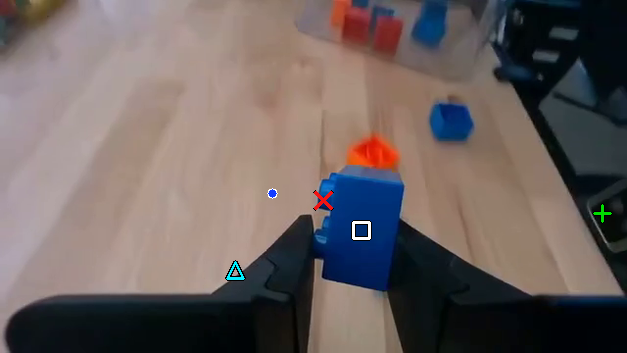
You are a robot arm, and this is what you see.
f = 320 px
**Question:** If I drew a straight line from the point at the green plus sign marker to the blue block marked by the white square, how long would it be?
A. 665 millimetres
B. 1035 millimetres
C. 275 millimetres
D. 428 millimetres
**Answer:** C.

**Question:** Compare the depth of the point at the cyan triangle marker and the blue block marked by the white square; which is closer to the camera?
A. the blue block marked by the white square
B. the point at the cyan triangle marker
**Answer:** A.

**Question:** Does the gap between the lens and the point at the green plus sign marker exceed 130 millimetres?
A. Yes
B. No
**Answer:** A.

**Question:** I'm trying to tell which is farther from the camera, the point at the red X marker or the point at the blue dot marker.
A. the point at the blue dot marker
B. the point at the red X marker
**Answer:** A.

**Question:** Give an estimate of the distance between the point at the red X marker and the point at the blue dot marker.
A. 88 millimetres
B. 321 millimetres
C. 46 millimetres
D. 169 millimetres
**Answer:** D.

